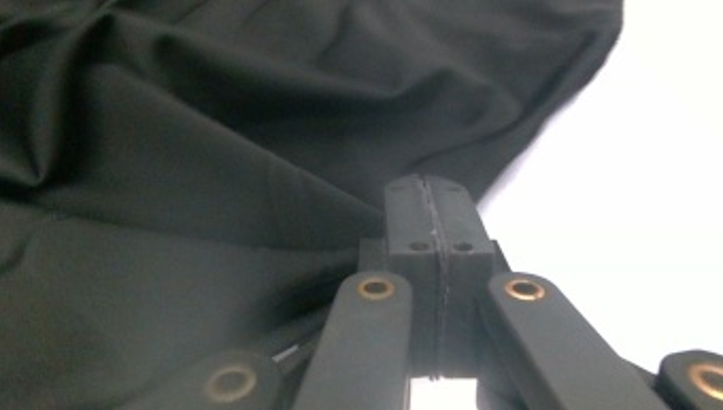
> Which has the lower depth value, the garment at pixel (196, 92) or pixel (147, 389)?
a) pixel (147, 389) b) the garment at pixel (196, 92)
a
